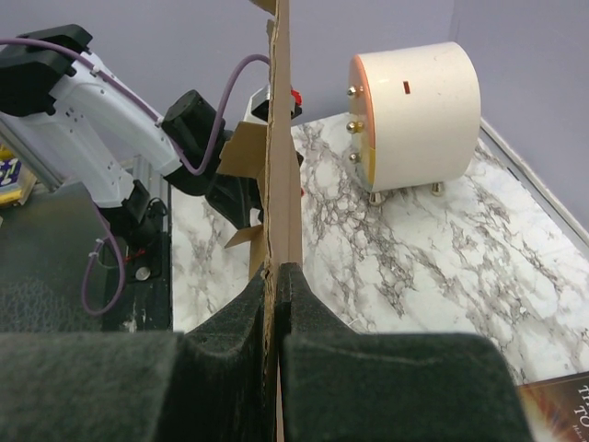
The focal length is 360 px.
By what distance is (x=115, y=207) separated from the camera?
624 millimetres

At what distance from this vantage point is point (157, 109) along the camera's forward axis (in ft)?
2.786

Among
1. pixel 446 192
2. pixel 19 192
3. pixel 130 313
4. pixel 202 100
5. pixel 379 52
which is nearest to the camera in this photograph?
pixel 202 100

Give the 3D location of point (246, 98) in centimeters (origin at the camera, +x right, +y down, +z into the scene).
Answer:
(-12.2, -30.3, 87.9)

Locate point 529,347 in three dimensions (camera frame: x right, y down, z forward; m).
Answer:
(0.340, 0.182, 0.522)

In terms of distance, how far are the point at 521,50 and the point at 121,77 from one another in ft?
2.651

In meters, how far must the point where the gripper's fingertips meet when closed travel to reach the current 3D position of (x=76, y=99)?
0.451

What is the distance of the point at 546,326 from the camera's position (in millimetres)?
536

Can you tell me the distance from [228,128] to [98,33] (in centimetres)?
33.8

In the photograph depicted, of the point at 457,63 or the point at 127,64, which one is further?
the point at 127,64

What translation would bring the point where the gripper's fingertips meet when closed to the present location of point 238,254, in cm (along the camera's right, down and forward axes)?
(-10.4, 4.3, 55.4)

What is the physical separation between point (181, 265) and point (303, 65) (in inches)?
20.91

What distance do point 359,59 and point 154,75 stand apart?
46.2 cm

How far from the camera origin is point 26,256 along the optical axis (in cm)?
78.4

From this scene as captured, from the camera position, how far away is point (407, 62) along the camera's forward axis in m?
0.569

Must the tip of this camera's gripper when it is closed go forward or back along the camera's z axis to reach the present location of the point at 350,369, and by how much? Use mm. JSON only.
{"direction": "back", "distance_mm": 117}

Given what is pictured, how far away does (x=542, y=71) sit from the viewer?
63.6 centimetres

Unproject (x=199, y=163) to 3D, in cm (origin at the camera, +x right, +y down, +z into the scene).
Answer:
(-13.6, -8.3, 50.7)

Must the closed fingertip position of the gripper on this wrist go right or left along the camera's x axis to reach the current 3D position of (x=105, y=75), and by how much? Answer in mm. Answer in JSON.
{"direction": "left", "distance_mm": 239}

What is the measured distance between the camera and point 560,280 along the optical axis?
57.6cm

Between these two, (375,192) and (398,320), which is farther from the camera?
(375,192)

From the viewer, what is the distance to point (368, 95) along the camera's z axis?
54.8 cm

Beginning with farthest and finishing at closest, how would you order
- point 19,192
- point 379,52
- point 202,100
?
1. point 19,192
2. point 379,52
3. point 202,100

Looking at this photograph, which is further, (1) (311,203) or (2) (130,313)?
(1) (311,203)

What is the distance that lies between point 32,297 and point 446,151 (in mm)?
822

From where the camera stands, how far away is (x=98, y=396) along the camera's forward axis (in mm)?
31

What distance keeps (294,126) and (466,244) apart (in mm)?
501
